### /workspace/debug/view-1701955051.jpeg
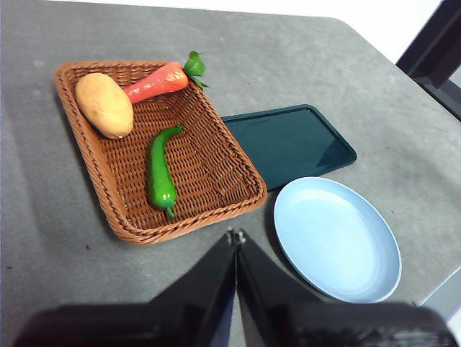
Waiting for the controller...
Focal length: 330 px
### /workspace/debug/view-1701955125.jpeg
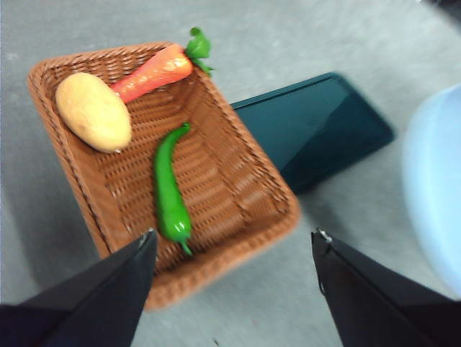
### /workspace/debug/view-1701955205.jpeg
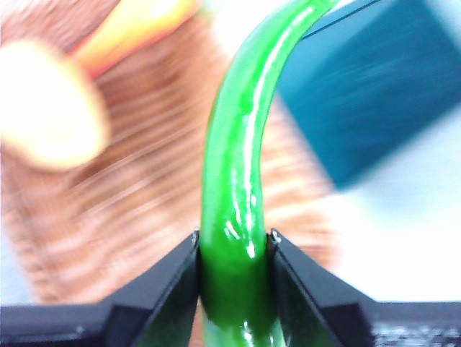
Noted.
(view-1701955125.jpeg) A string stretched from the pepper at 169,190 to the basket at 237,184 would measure 3.4 inches.
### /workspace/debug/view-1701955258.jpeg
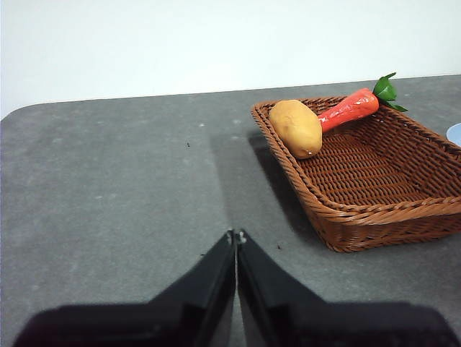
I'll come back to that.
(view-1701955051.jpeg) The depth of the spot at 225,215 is 14.7 inches.
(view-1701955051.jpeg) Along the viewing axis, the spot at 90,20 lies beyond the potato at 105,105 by 9.2 inches.
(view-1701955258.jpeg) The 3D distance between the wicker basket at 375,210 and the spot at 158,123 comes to 17.2 inches.
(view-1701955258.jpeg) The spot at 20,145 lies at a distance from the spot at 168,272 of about 15.0 inches.
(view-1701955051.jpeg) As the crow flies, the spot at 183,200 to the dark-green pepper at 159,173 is 1.9 inches.
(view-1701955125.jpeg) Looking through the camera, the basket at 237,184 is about 15.4 inches away.
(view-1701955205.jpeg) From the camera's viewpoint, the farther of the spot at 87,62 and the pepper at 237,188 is the spot at 87,62.
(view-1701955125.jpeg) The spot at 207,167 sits 16.0 inches from the camera.
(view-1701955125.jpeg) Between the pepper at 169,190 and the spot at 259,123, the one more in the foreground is the pepper at 169,190.
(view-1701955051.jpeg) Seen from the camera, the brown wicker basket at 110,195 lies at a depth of 13.4 inches.
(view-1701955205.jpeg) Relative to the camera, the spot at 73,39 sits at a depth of 10.2 inches.
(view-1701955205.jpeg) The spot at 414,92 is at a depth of 13.6 inches.
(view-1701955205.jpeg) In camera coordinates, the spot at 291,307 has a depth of 4.0 inches.
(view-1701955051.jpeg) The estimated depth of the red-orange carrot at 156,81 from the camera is 19.1 inches.
